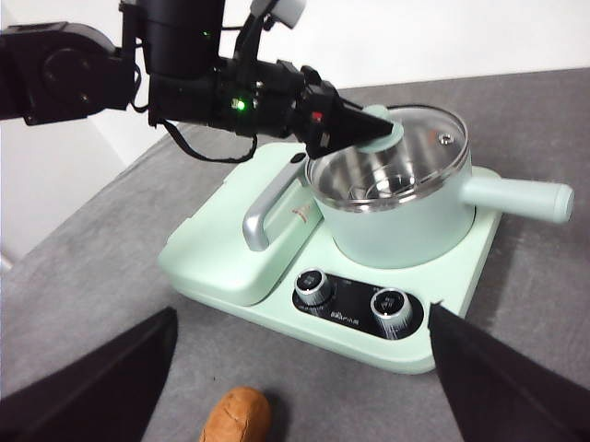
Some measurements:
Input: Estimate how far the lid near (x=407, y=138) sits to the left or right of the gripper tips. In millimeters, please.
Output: 98 millimeters right
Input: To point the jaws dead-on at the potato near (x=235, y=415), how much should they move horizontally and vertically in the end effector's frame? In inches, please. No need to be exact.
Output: 2 inches left / 9 inches down
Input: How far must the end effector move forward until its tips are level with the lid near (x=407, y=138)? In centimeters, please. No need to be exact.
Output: 29 centimeters
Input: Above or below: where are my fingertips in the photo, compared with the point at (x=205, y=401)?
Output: above
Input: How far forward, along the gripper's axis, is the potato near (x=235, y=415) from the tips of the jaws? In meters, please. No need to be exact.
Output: 0.17 meters
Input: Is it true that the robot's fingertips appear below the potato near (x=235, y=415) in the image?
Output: no
